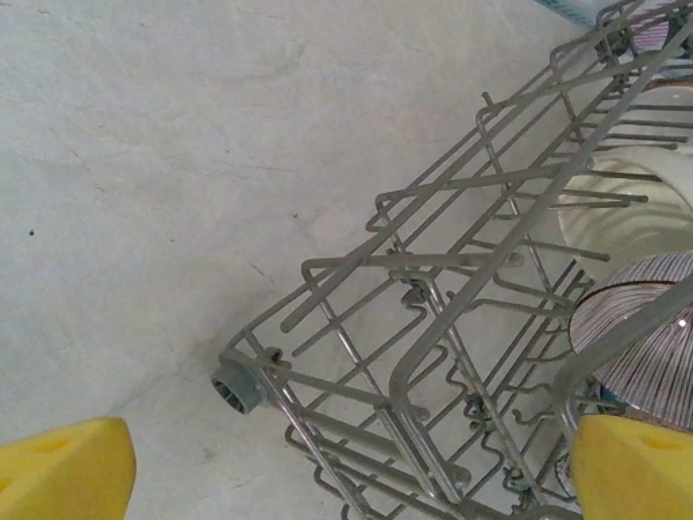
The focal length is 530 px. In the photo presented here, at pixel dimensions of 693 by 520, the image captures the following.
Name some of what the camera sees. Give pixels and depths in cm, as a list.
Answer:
- wheel [241, 389]: 25.6 cm

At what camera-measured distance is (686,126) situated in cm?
40.3

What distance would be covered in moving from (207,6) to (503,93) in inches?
9.93

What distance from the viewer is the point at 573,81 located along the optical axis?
1.488 feet

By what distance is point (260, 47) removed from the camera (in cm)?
30.1

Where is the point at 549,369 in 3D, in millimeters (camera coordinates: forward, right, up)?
(444, 169, -91)

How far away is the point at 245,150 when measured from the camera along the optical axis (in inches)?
11.55

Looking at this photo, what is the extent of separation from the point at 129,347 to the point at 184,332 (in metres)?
0.028

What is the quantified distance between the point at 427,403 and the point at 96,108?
10.69 inches

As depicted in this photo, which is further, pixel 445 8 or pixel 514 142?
pixel 514 142

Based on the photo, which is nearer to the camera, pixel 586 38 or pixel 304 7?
pixel 304 7

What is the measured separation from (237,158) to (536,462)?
32.4 cm

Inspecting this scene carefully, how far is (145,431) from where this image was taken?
257 millimetres

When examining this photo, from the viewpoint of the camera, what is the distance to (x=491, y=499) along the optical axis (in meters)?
0.396

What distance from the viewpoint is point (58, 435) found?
0.083 m

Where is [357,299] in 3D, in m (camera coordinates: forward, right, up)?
(0.336, 0.007, -0.024)

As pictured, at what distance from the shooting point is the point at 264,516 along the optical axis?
293mm

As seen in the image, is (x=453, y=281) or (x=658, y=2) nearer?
(x=453, y=281)
